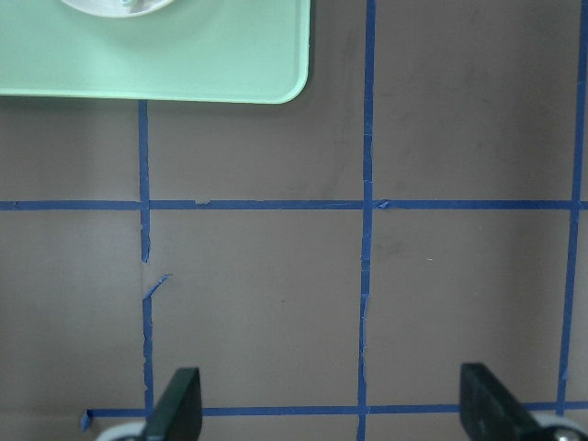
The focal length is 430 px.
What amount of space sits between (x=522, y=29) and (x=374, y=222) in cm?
26.2

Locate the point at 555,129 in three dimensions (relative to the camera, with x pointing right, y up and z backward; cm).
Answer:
(28.8, 10.3, -47.1)

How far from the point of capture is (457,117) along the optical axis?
46.6cm

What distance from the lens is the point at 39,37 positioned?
1.452ft

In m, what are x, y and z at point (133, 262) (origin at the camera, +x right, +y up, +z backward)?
(-0.178, -0.044, -0.469)

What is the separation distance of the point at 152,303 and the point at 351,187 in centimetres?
25.5

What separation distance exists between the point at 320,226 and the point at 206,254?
0.13 m

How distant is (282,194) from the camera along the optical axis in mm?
468

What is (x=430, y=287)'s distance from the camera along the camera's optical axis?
0.48 meters

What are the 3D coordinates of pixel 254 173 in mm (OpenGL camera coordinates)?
(-44, 53, -465)

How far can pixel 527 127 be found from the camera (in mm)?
470

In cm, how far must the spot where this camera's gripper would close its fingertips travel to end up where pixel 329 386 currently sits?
35.5

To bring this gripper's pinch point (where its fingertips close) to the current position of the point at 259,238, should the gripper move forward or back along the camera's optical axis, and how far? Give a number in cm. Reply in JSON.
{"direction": "forward", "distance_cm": 31.1}

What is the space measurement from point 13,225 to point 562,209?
608mm

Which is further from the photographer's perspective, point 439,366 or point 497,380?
point 439,366

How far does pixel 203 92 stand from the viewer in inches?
17.84

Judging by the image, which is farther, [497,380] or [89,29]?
[89,29]

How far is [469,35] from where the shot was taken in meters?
0.46

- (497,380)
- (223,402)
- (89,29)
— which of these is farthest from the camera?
(223,402)

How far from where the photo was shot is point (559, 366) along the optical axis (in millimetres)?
496

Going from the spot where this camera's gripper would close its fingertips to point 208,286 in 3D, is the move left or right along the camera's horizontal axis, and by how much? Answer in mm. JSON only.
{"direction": "left", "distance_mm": 109}

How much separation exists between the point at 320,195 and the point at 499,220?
204mm

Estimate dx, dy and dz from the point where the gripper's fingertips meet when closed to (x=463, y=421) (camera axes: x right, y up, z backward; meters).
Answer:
(0.045, -0.010, 0.016)

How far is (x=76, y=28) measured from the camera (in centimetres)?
44.3

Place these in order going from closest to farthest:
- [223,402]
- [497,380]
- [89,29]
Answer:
1. [497,380]
2. [89,29]
3. [223,402]

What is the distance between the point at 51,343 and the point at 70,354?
0.92 inches
